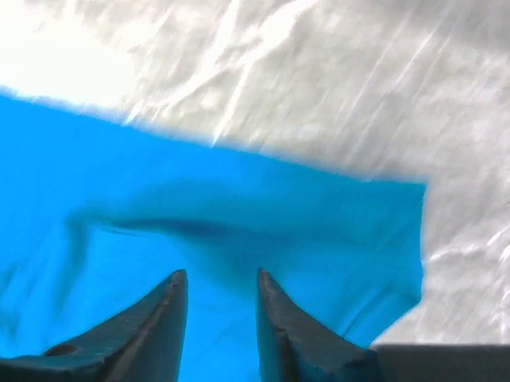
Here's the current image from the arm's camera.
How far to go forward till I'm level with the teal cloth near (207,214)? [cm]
About 7.8 centimeters
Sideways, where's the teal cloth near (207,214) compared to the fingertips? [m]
Left: 0.011 meters
